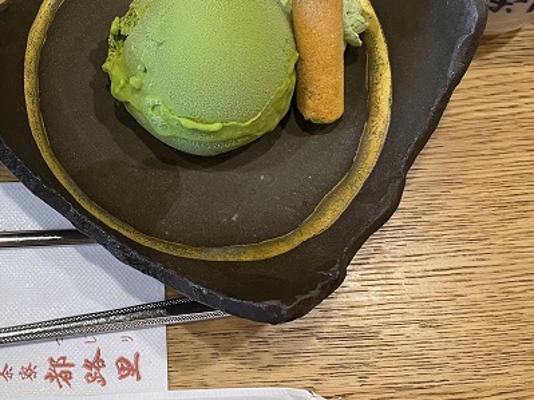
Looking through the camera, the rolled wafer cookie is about 33 cm away.
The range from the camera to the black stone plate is 34 cm.
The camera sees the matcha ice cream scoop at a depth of 32 cm.
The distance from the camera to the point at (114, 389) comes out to 32 cm.
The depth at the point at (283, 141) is 35 cm.
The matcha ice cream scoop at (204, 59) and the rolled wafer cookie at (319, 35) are 4 cm apart.
